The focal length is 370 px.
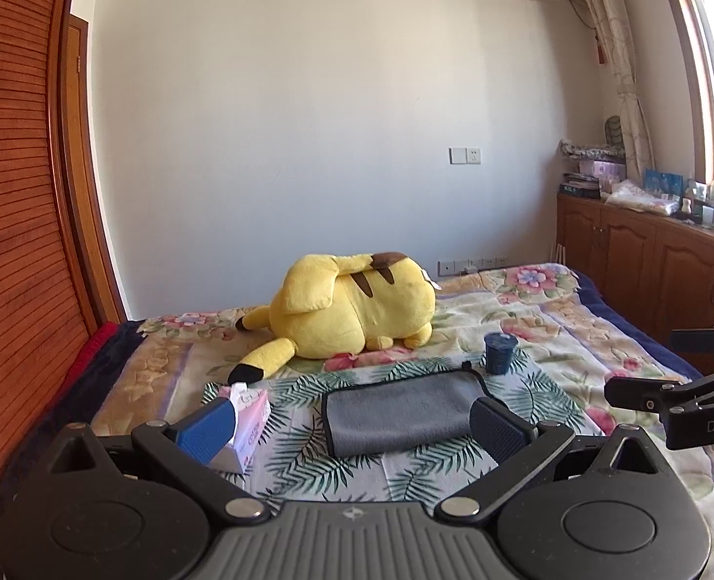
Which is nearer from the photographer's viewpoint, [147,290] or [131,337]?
[131,337]

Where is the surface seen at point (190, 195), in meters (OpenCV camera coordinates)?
(-0.824, -0.482, 1.645)

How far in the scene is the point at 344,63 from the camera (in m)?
1.516

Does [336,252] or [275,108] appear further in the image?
[336,252]

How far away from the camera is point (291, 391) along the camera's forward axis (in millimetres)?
671

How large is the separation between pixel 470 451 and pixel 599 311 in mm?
731

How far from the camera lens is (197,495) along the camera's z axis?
0.196ft

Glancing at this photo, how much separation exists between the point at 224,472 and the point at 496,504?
52.3 centimetres

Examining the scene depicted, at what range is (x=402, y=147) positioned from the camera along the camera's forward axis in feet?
5.513

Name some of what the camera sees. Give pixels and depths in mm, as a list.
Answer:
- grey towel (400, 410): 582 mm
- leaf-print cloth (302, 461): 493 mm

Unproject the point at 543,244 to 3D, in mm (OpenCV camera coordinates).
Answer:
(1076, -276, 1911)

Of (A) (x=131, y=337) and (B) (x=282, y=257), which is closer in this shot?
(A) (x=131, y=337)

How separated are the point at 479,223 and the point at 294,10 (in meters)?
1.471

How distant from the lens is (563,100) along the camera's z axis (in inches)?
64.33

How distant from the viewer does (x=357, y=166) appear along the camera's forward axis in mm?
1693

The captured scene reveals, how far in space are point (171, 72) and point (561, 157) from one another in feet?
6.949

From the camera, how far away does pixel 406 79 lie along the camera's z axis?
1.566m

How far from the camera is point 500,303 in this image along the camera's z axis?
1009mm
